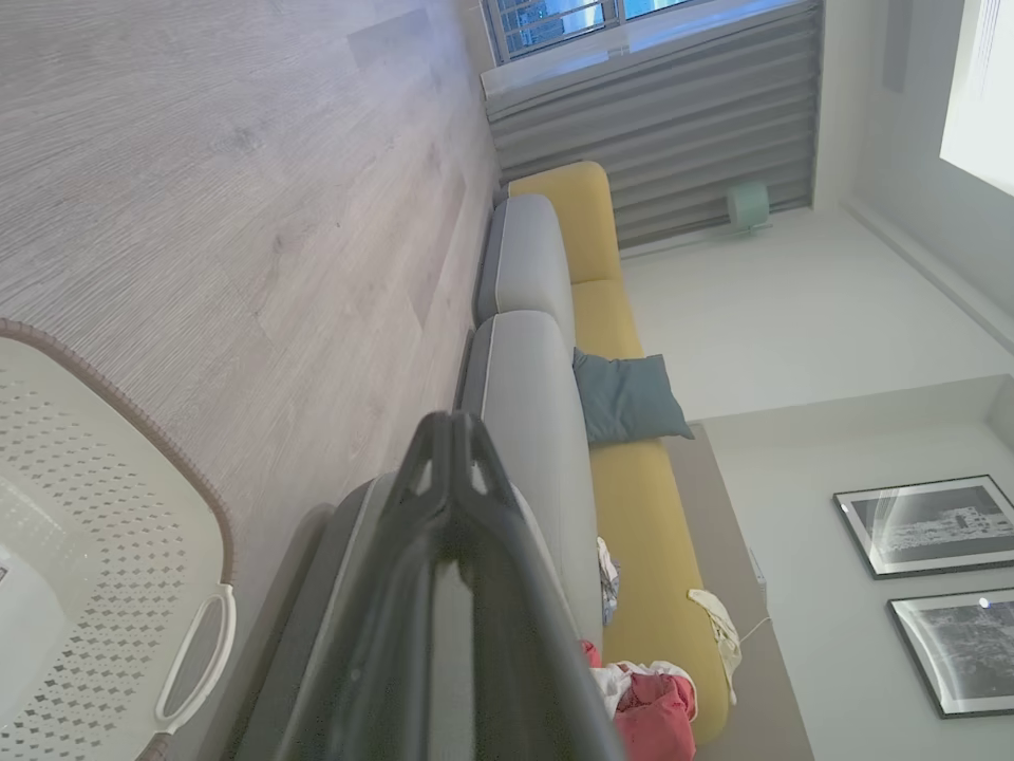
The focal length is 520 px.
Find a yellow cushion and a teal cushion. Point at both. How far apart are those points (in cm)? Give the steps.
Yellow cushion: pixel (575, 183), depth: about 285.8 cm
Teal cushion: pixel (631, 408), depth: about 202.3 cm
Difference across the image: about 118.2 cm
Depth difference = 285.8 - 202.3 = 83.5 cm
Straight-line distance = sqrt(difference across the image^2 + depth difference^2) = sqrt(118.2^2 + 83.5^2) = 144.7 cm
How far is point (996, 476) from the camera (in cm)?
214.5
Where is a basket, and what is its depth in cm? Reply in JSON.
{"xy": [16, 600], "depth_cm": 40.2}
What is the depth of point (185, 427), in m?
0.62
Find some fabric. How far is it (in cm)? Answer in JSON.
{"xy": [725, 632], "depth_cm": 146.3}
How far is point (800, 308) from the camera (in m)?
2.91
